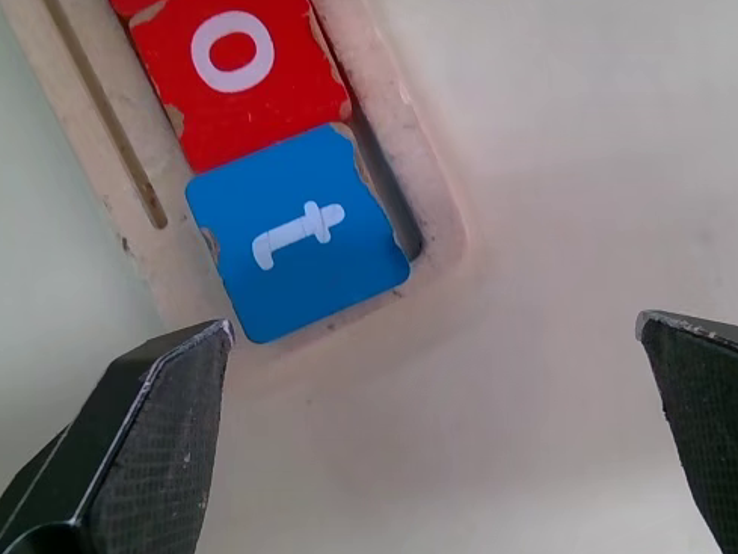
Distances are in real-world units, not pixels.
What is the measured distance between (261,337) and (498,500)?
5.7 centimetres

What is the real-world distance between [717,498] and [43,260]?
0.396 ft

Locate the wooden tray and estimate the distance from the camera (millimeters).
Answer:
(427, 218), 115 millimeters

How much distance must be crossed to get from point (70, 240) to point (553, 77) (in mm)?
98

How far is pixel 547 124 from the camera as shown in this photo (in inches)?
4.57

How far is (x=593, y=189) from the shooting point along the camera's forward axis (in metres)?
0.117

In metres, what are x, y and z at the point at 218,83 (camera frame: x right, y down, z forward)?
(-0.027, -0.035, 0.110)

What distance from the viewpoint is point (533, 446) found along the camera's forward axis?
0.117 meters

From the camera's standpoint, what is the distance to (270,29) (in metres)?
0.109

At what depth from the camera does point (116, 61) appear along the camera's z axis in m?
0.112

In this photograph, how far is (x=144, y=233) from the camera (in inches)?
4.47

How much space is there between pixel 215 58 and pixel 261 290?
4.3 cm

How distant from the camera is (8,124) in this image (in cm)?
11.5

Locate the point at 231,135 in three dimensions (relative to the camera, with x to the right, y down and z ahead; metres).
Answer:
(-0.025, -0.026, 0.110)

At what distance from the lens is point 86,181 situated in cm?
11.5
